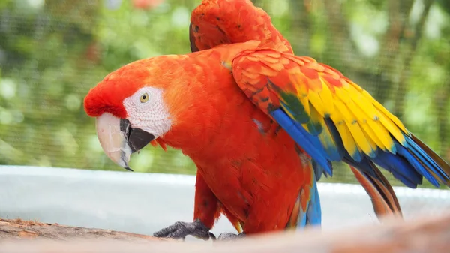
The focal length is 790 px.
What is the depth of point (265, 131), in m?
0.94
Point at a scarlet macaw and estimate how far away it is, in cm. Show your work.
Position in the image: (255, 131)
Endpoints: (84, 103), (447, 164)
Size in the image = √((447 − 84)² + (164 − 103)²) = 368 px
Real size ≈ 43.0 cm
Distance = focal length × real size / size in the image = 790 × 43.0 / 368 = 92.3 cm
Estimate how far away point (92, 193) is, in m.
1.21
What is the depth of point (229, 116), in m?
0.92
